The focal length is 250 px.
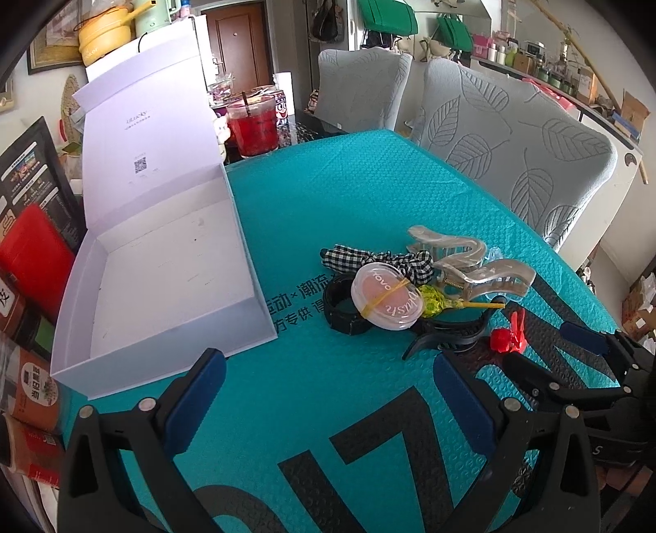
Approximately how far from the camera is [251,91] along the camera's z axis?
42.9cm

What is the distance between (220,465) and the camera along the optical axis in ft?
0.42

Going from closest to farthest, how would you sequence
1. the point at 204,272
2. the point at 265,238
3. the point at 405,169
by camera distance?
1. the point at 204,272
2. the point at 265,238
3. the point at 405,169

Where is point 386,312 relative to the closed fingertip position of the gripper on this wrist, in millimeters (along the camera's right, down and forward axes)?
(39, -12, 29)

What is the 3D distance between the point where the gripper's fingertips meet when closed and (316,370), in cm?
5.6

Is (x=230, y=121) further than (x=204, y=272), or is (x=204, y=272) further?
(x=230, y=121)

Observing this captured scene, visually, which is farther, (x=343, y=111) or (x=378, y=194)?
(x=343, y=111)

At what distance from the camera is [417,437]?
0.14m

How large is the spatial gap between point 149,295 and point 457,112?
613mm

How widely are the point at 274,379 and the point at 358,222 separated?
7.22 inches

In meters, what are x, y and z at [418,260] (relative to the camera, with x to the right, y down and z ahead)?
(0.073, -0.014, 0.191)

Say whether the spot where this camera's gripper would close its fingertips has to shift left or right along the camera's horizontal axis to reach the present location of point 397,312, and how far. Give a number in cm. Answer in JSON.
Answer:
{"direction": "right", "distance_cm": 4.8}

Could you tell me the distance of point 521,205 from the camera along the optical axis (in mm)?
349

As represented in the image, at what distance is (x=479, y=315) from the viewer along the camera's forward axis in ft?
0.63

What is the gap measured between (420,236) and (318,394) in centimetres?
15.9

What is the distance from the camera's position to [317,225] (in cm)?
27.1

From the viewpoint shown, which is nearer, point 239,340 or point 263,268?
point 239,340

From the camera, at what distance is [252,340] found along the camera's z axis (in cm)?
18.2

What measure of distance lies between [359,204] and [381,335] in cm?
16.6

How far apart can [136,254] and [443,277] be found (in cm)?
35.1

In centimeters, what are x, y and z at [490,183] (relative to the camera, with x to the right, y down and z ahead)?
(31.7, -18.1, 38.9)

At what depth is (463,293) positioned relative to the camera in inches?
6.93

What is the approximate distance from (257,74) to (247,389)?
4.13 metres

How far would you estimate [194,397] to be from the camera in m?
0.08

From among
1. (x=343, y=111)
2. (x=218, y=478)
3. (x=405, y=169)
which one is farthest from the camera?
(x=343, y=111)

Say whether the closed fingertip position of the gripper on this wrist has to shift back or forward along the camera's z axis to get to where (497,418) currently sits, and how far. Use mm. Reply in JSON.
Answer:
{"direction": "back", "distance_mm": 75}

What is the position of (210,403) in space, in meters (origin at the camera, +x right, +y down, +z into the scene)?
(-0.048, 0.052, 0.087)
